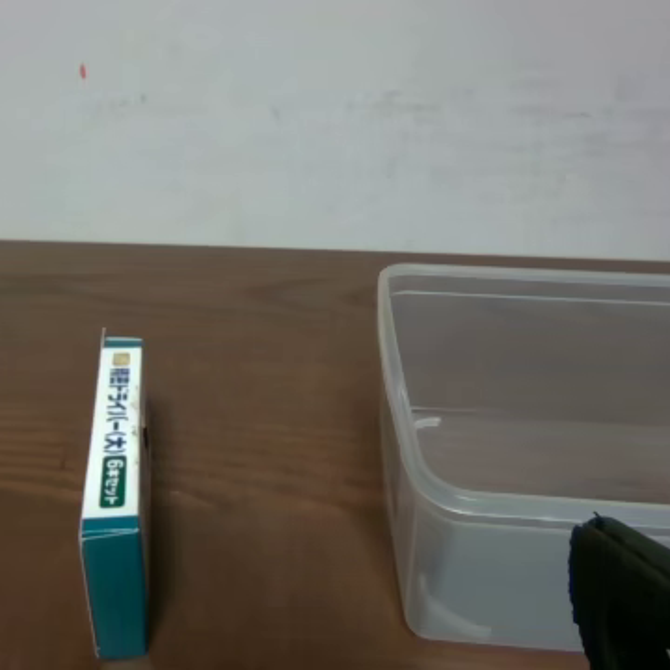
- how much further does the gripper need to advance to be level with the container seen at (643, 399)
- 24.1 centimetres
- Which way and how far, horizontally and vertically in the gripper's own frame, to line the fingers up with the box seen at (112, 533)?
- left by 5.6 centimetres, down by 8.6 centimetres
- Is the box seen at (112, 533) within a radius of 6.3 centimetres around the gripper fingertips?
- no
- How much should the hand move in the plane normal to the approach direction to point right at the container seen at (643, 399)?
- right by 22.6 centimetres, down by 12.4 centimetres
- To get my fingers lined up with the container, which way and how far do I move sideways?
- right by 22.6 centimetres
